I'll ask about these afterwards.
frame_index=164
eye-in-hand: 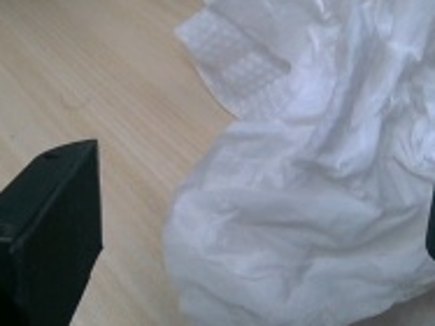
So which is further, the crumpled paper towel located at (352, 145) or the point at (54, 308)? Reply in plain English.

the crumpled paper towel located at (352, 145)

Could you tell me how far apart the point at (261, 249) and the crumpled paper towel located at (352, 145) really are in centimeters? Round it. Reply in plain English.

Close to 4cm.

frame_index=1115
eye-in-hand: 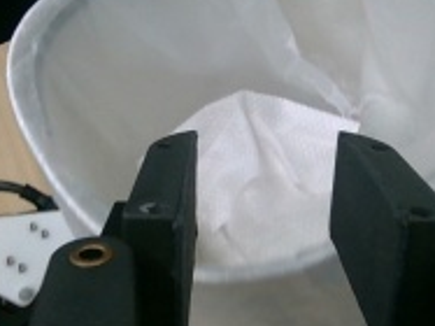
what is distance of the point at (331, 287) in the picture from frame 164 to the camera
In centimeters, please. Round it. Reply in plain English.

13cm from the camera.

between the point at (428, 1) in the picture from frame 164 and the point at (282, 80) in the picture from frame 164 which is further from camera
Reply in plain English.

The point at (282, 80) in the picture from frame 164 lies farther out.

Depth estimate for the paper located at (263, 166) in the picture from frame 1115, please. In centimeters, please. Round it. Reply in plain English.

About 27cm.

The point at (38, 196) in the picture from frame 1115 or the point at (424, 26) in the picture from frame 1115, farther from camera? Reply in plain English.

The point at (38, 196) in the picture from frame 1115.

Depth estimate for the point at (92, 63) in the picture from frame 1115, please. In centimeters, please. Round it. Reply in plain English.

The point at (92, 63) in the picture from frame 1115 sits about 24cm away.

